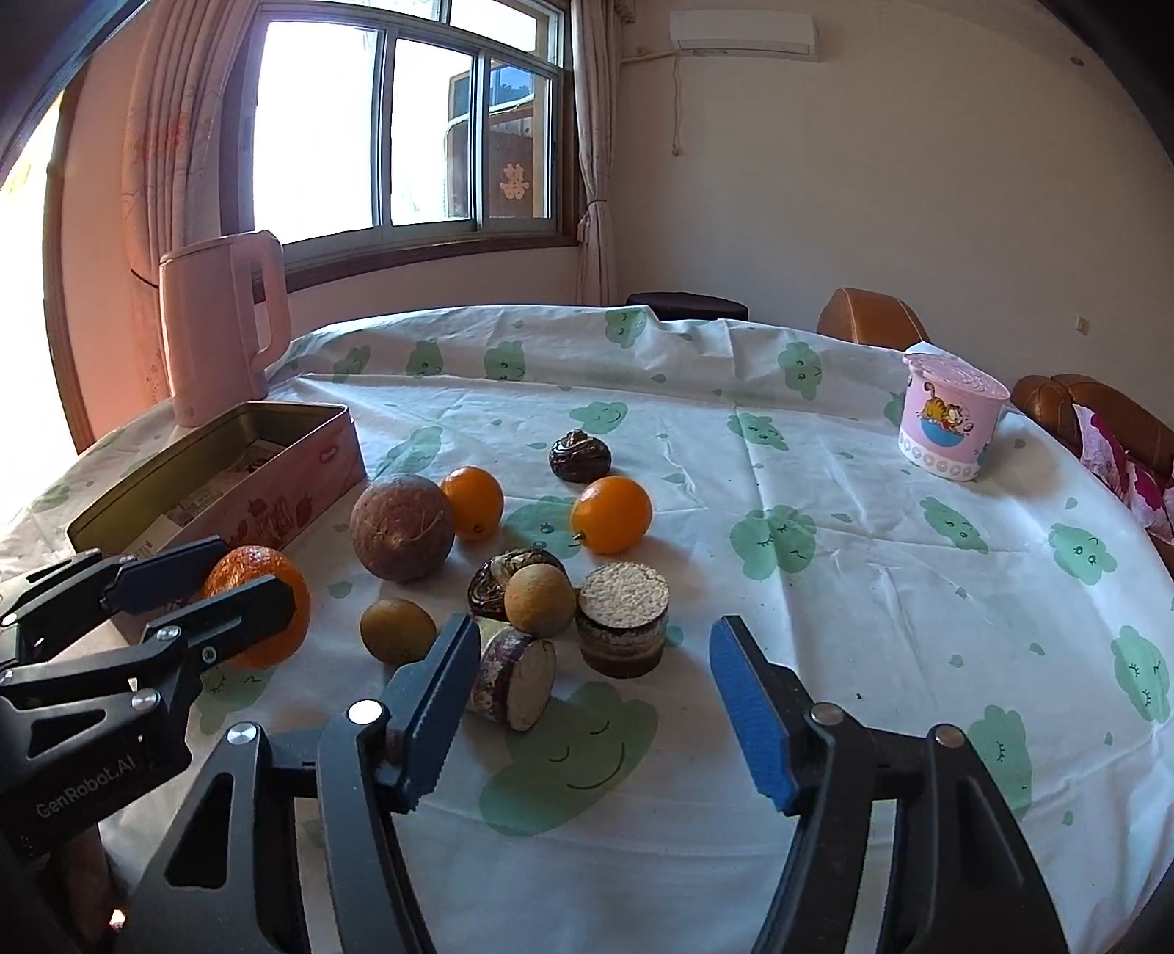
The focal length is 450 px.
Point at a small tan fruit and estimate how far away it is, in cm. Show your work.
Location: (540, 594)
Endpoints: (540, 563), (540, 636)
Apparent span = 636 − 563 = 73 px
Real span ≈ 2.4 cm
Distance from the camera = focal length × real span / apparent span = 450 × 2.4 / 73 = 14.8 cm
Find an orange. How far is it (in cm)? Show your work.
Location: (613, 511)
Endpoints: (583, 543), (640, 486)
Apparent span = √((640 − 583)² + (543 − 486)²) = 81 px
Real span ≈ 3.7 cm
Distance from the camera = focal length × real span / apparent span = 450 × 3.7 / 81 = 20.6 cm
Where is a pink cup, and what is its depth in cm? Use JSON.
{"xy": [952, 398], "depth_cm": 25.6}
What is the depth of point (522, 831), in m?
0.11
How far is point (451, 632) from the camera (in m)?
0.10
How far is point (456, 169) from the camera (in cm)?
142.0
